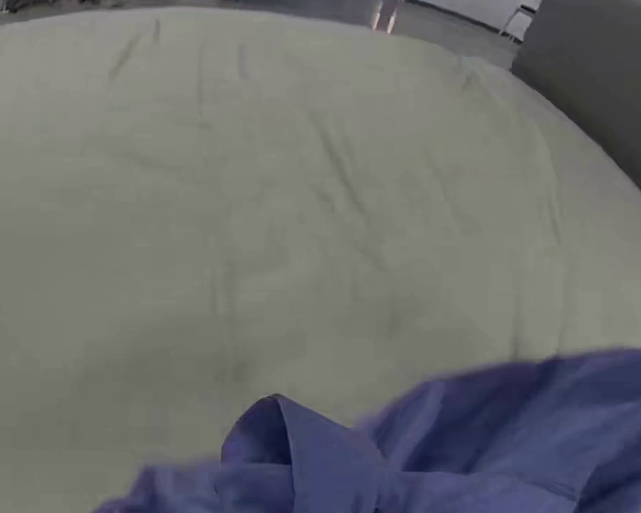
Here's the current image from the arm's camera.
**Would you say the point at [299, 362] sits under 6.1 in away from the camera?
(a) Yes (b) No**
(b)

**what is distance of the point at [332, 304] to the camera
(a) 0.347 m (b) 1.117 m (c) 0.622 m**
(a)

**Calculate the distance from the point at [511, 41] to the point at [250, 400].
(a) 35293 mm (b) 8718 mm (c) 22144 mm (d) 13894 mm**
(b)

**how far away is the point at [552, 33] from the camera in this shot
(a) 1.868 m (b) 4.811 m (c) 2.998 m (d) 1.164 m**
(d)

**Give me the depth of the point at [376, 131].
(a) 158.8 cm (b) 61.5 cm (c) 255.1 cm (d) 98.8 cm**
(b)

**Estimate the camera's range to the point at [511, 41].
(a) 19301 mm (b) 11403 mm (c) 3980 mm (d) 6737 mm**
(d)

